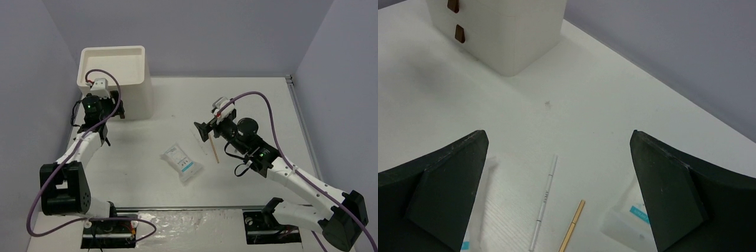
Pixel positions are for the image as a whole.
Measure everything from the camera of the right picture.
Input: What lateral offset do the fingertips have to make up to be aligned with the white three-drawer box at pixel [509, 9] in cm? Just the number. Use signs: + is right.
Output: -7.9
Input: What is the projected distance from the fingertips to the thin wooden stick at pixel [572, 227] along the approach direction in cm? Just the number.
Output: 1.6
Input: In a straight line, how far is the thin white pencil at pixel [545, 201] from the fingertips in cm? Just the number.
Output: 27.3
